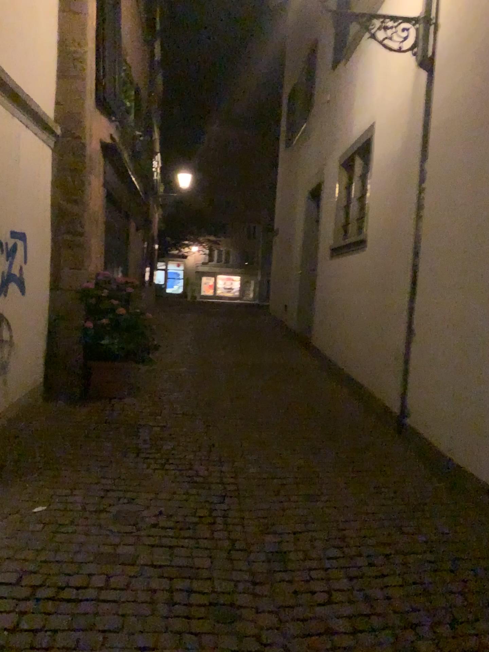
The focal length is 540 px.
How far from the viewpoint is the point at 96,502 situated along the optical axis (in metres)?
3.39

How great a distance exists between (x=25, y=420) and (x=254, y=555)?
265 cm

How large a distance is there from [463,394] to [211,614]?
2317mm

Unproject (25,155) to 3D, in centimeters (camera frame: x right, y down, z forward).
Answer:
(-181, -136, 451)

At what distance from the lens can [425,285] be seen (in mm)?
4340

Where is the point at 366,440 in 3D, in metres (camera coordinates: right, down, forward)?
(1.08, 1.07, 4.78)

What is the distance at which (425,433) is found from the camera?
4.39 m

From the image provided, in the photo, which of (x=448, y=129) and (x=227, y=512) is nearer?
(x=227, y=512)

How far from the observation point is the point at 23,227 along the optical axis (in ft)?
15.4

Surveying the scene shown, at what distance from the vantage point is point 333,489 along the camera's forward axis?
3795 mm

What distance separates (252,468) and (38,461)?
156 centimetres

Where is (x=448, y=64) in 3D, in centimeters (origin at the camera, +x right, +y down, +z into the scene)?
(152, -190, 404)

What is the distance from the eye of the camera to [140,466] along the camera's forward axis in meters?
4.03

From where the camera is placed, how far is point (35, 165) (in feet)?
15.1

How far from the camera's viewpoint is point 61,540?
2916mm

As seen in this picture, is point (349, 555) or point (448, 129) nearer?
point (349, 555)

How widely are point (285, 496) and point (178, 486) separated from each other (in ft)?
2.41

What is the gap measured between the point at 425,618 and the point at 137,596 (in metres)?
1.31

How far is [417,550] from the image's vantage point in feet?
9.87

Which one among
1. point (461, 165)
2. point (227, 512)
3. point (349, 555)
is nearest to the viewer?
point (349, 555)

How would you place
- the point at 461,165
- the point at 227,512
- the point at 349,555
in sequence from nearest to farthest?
the point at 349,555, the point at 227,512, the point at 461,165

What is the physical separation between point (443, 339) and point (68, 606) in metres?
3.09
